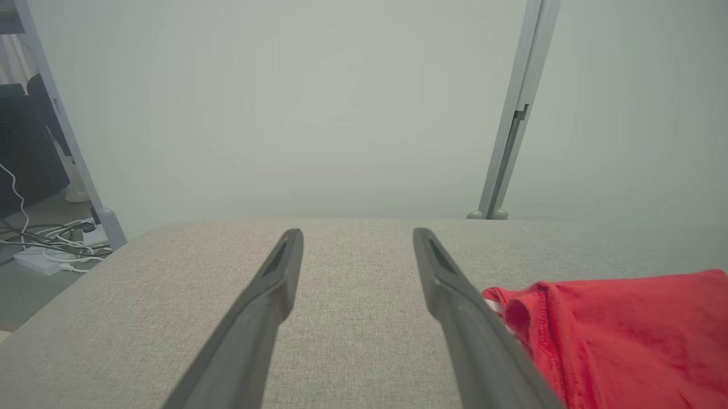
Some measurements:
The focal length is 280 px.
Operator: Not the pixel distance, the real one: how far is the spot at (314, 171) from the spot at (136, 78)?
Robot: 40.9 cm
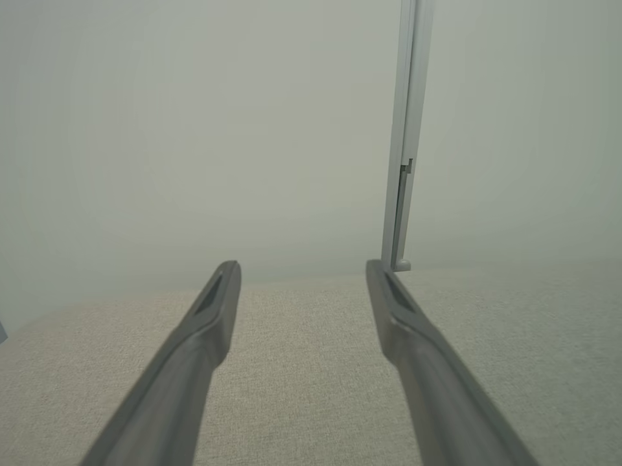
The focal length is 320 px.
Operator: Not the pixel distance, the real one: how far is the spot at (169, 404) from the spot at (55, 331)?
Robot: 45.5 cm
